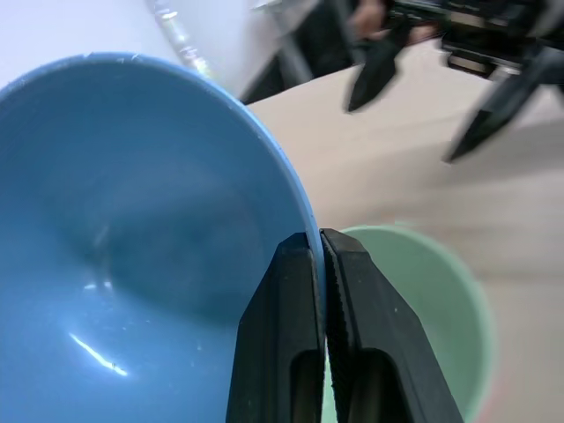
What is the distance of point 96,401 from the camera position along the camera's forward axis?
0.127 meters

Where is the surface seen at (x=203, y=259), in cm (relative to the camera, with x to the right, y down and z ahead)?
(-3.0, 1.8, 13.3)

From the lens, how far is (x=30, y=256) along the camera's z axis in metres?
0.130

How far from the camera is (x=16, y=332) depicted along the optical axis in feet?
0.414

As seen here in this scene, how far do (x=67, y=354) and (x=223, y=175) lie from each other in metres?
0.093

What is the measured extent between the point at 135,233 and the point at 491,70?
0.231m

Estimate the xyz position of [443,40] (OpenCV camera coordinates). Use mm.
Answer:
(102, -110, 218)

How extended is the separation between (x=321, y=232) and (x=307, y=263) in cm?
1.5

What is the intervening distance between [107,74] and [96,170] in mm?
47

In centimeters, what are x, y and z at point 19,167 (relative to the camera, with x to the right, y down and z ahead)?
(-8.7, -1.5, 11.3)

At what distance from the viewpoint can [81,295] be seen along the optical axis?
0.139 meters

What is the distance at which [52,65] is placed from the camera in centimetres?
8.7

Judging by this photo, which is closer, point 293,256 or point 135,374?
point 293,256

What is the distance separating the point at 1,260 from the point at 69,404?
5.8cm

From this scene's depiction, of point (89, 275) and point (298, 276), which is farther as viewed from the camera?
point (89, 275)

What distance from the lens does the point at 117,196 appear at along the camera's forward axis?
133mm

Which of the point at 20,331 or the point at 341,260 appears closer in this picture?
the point at 341,260

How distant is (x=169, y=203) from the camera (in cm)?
13.0

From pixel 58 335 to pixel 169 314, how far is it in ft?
0.139

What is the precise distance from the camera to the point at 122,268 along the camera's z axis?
0.466 feet

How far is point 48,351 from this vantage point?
0.130 m
